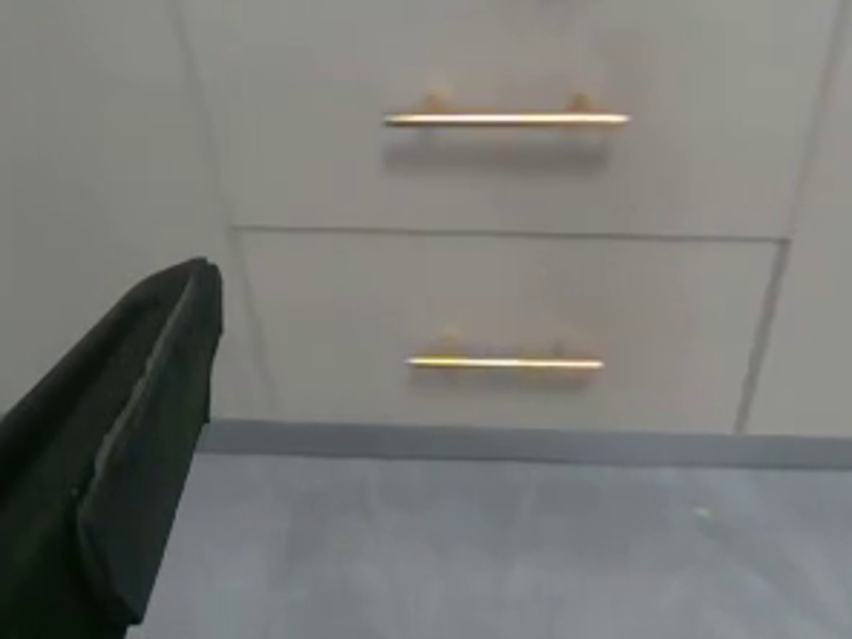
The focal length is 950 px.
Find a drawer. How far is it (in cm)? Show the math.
Location: (643, 306)
Edges: (263, 325), (753, 338)
Span in the image = √((753 - 263)² + (338 - 325)²) = 490 px
Actual span ≈ 40.5 cm
Depth = focal length × actual span / span in the image = 950 × 40.5 / 490 = 78.5 cm
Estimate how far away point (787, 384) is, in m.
0.823
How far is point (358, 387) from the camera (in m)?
0.840
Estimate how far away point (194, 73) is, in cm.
62.3
